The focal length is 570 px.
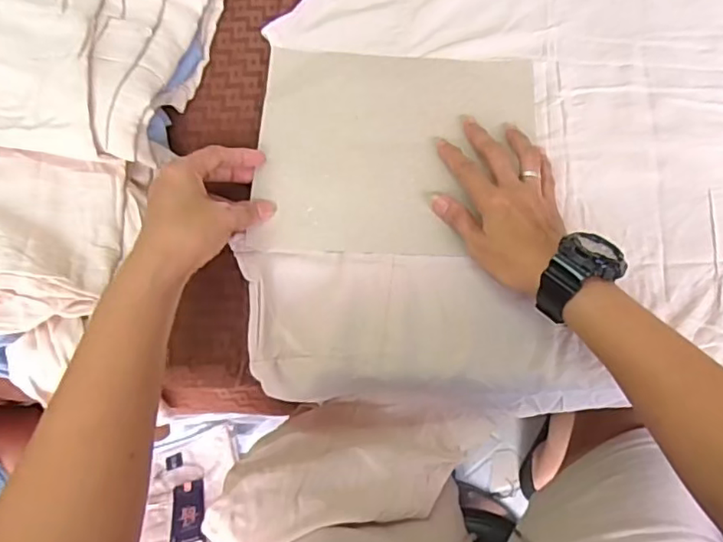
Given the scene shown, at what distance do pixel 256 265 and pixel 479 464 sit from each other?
705 mm

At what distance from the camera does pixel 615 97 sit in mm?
522

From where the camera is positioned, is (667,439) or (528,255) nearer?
(667,439)

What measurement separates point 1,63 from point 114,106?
90 millimetres

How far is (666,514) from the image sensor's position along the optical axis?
18.89 inches

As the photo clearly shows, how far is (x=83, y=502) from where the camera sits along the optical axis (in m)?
0.33

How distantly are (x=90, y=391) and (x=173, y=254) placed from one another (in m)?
0.10

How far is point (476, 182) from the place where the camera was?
46.8 cm

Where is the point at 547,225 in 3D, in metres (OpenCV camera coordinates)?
(0.148, -0.036, 0.442)

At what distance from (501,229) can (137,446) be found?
0.950ft

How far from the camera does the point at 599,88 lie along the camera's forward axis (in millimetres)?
526

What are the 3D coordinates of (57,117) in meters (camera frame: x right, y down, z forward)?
(-0.234, -0.120, 0.475)

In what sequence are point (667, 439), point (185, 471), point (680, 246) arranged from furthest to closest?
point (185, 471)
point (680, 246)
point (667, 439)

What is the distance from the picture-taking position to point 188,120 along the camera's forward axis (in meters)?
0.55

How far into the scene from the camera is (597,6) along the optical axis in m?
0.55

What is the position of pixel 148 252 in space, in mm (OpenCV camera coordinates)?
(-141, -13, 405)

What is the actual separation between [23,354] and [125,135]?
0.18 m

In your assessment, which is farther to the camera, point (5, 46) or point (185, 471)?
point (185, 471)

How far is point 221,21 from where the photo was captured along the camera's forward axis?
59.1 centimetres

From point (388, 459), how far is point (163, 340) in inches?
9.06

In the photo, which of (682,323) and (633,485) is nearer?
(682,323)

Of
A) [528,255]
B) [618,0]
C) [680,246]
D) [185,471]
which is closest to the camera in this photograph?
[528,255]

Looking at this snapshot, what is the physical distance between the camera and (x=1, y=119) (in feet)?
1.58
